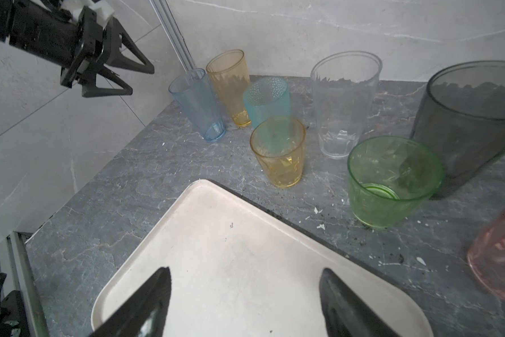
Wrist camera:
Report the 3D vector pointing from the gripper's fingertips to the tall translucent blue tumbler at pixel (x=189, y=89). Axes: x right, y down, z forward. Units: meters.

(-0.105, -0.190, 0.272)

